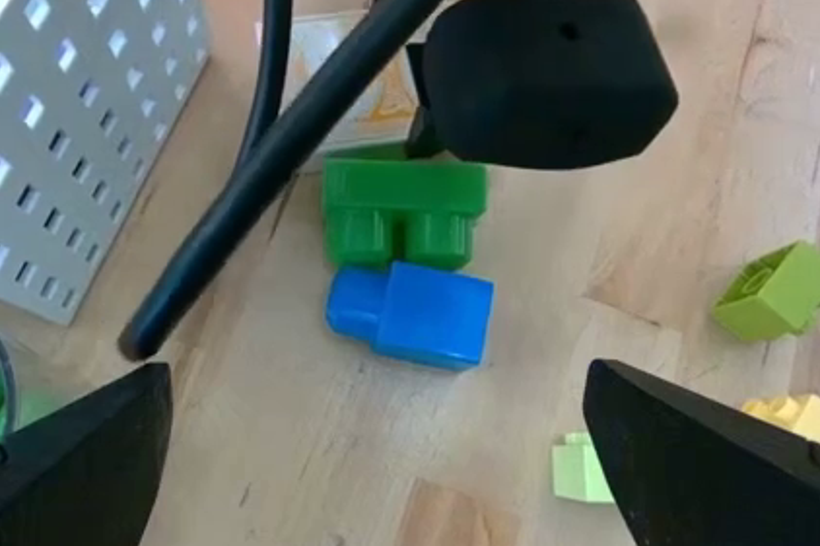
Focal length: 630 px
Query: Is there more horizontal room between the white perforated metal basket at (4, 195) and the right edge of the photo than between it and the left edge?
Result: Yes
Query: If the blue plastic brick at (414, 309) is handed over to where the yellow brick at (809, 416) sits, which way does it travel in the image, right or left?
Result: Right
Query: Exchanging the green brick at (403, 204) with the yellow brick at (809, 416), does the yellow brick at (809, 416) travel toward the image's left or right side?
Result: Left
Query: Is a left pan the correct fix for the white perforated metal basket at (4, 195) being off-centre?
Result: Yes
